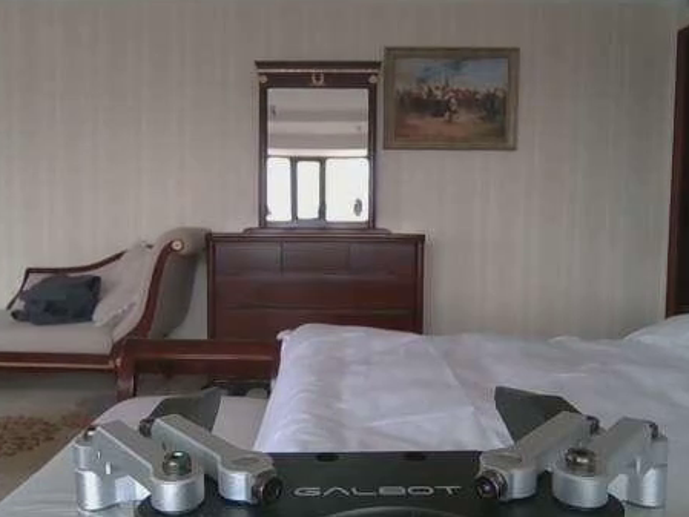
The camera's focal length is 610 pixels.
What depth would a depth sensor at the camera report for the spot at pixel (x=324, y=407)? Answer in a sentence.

The camera is separated from the spot at pixel (x=324, y=407) by 102 centimetres.

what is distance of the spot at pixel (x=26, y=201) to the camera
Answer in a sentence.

The camera sees the spot at pixel (x=26, y=201) at a depth of 360 centimetres.

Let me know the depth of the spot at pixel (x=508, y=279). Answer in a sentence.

In this image, the depth of the spot at pixel (x=508, y=279) is roughly 373 centimetres.

